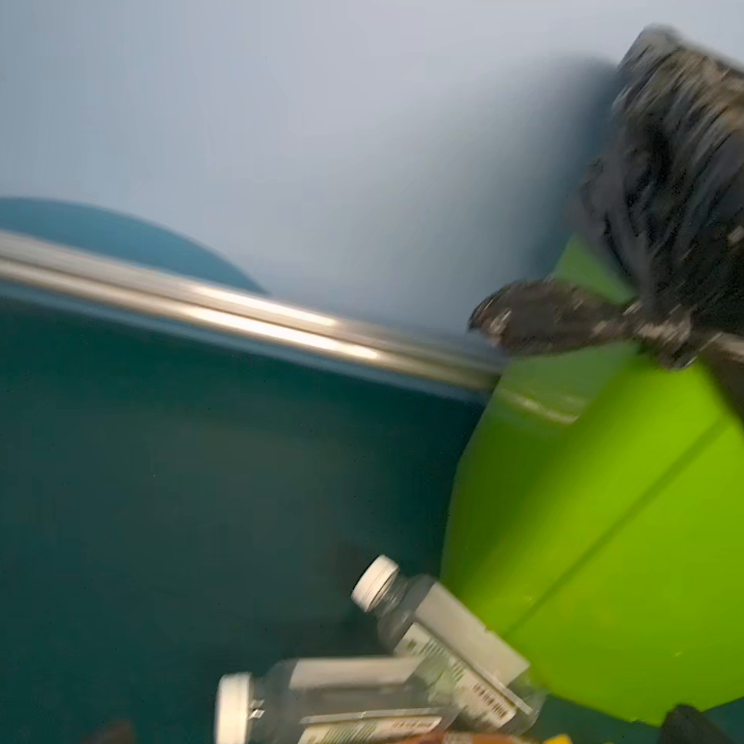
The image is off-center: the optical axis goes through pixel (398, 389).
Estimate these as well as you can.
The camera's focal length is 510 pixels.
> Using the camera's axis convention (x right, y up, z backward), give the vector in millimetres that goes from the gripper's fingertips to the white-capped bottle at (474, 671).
(61, -107, -269)
